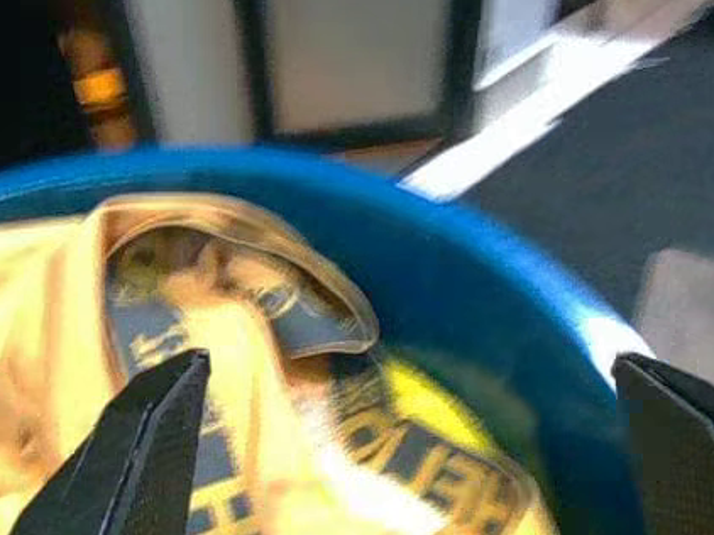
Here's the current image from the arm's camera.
How far off is the spot at pixel [535, 61] from whoever took this picture?
[1] 1104 mm [2] 529 mm

[1] 1104 mm

Find the difference in distance from the camera, the spot at pixel [401, 298] versus the spot at pixel [391, 488].
[1] 7 mm [2] 25 mm [3] 48 mm [4] 13 mm

[3] 48 mm

Can you estimate how far the spot at pixel [230, 378] is from the spot at pixel [148, 359]?
[1] 39 mm [2] 24 mm

[2] 24 mm

